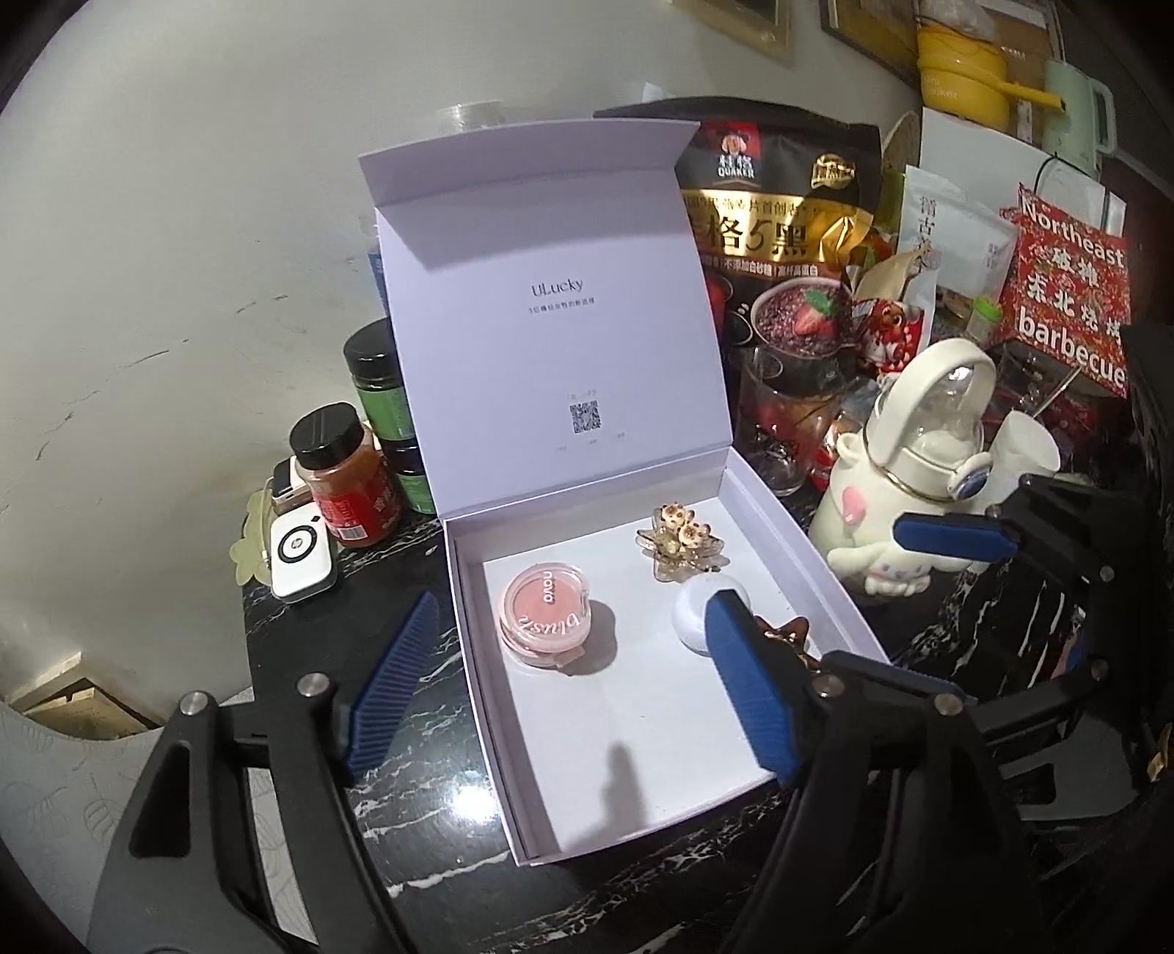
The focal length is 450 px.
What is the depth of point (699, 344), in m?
0.312
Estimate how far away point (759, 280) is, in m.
0.331
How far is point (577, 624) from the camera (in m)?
0.243
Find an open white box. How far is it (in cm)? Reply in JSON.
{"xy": [800, 544], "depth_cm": 27.0}
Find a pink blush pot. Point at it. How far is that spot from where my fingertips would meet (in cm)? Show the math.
Where the fingertips would meet: at (572, 587), depth ≈ 13.1 cm
Pink blush pot: at (545, 613), depth ≈ 25.0 cm
Forward = object depth - fingertip depth = 25.0 - 13.1 = 11.9 cm
Right of the fingertips ≈ -1.5 cm
Down from the fingertips ≈ 4.8 cm
Total distance = √(forward² + right² + down²) = √(11.9² + (-1.5)² + 4.8²) = 12.9 cm
